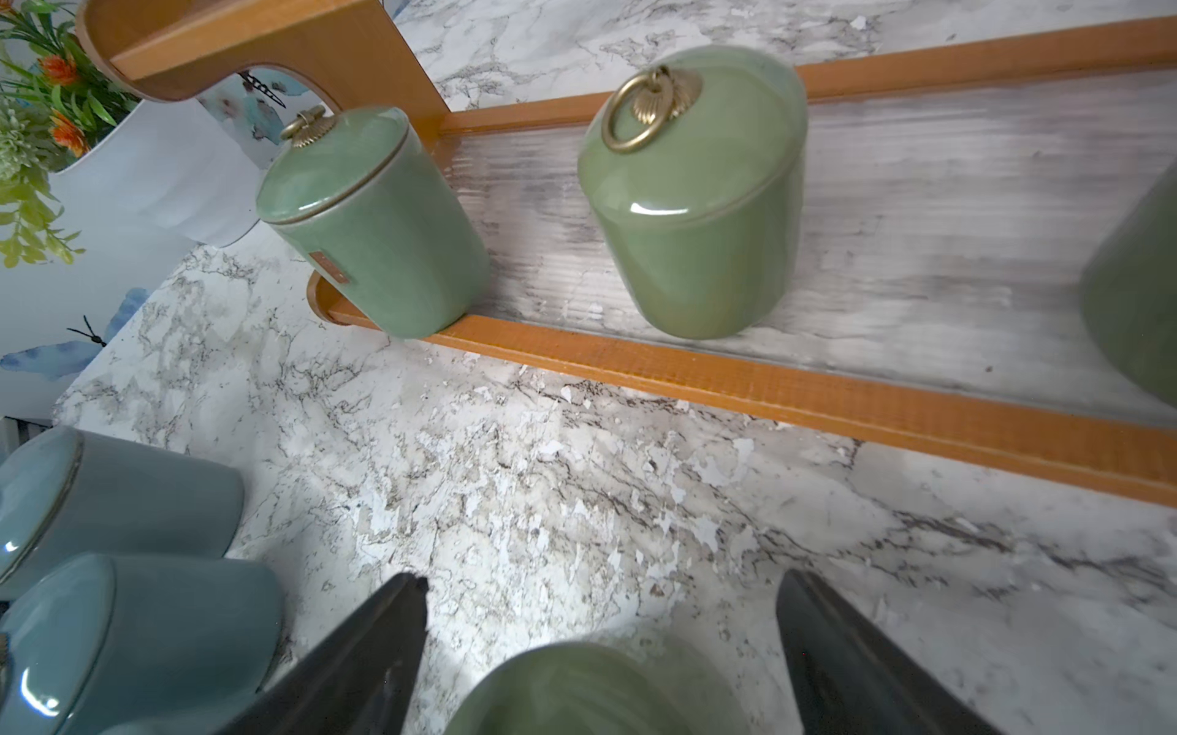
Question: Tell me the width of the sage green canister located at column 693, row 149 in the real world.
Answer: 7.2 cm.

